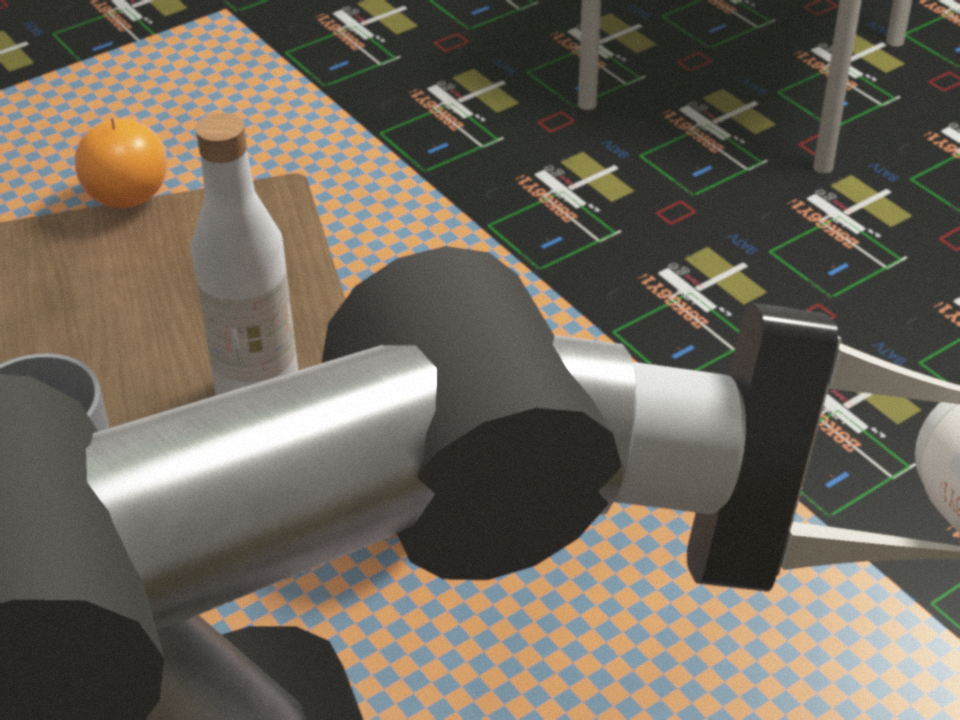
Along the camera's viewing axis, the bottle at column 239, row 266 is 105 cm out.
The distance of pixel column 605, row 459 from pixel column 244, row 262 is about 40 cm.
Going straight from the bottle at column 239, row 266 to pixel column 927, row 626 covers 49 cm.
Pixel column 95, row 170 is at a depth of 129 cm.
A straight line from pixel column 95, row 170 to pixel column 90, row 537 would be 75 cm long.
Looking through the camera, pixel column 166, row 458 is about 63 cm away.
